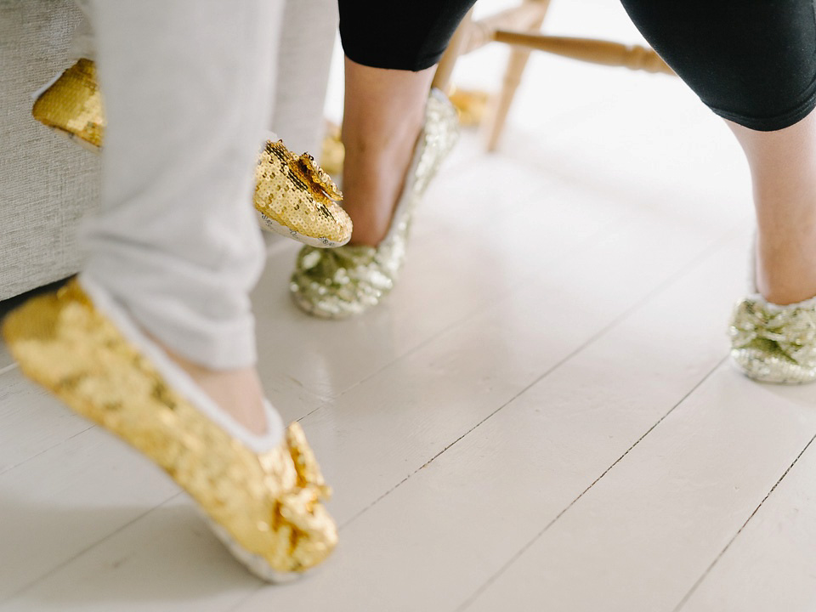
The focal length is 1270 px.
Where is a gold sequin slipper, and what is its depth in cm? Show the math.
Position in the image: (276, 167)
Edge pixels: (42, 90), (350, 223)
Size in the image = sqrt((350 - 42)^2 + (223 - 90)^2) = 335 px
Actual size: about 23.5 cm
Depth = focal length * actual size / size in the image = 1270 * 23.5 / 335 = 89.1 cm
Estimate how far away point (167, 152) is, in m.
0.649
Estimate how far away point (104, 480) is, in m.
0.810
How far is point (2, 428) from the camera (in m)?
0.840
